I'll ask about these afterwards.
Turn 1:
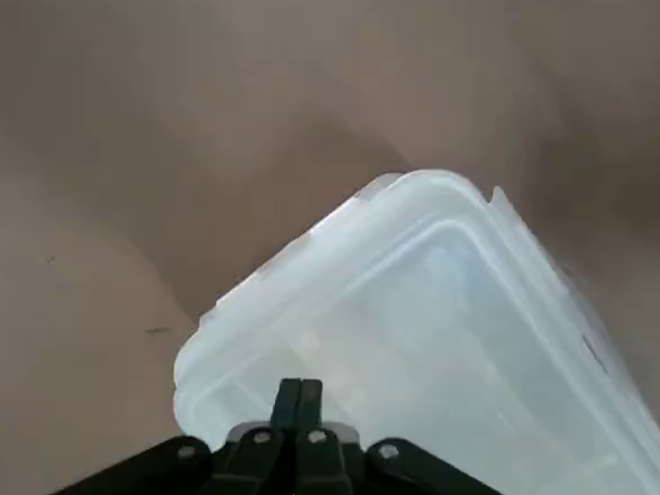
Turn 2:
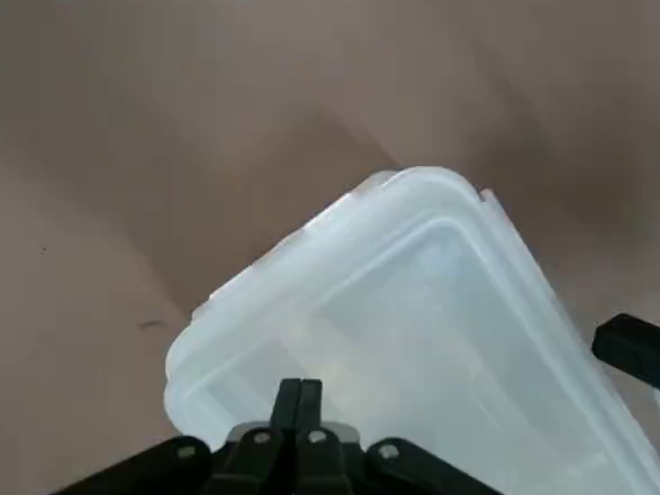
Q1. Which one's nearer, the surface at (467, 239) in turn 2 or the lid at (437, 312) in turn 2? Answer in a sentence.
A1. Between the lid at (437, 312) in turn 2 and the surface at (467, 239) in turn 2, the nearer to the camera turns out to be the surface at (467, 239) in turn 2.

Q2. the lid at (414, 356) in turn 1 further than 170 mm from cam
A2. yep

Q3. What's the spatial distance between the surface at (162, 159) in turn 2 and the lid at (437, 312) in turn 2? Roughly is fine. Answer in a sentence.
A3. The direct distance between the surface at (162, 159) in turn 2 and the lid at (437, 312) in turn 2 works out to 202 mm.

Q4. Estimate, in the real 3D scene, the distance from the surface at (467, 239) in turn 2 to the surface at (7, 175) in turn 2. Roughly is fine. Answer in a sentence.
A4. The segment joining the surface at (467, 239) in turn 2 and the surface at (7, 175) in turn 2 has a length of 284 mm.

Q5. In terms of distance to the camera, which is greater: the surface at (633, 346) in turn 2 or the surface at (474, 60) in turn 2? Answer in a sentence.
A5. Seen from the camera, of the surface at (633, 346) in turn 2 and the surface at (474, 60) in turn 2 the further one is the surface at (474, 60) in turn 2.

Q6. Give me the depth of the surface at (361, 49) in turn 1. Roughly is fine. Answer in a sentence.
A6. Looking through the camera, the surface at (361, 49) in turn 1 is about 258 mm away.

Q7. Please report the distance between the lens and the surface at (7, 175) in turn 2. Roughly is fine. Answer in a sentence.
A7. Looking through the camera, the surface at (7, 175) in turn 2 is about 276 mm away.

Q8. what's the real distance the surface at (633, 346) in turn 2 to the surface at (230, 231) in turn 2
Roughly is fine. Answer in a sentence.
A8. Measured point to point, the surface at (633, 346) in turn 2 and the surface at (230, 231) in turn 2 are 225 mm apart.

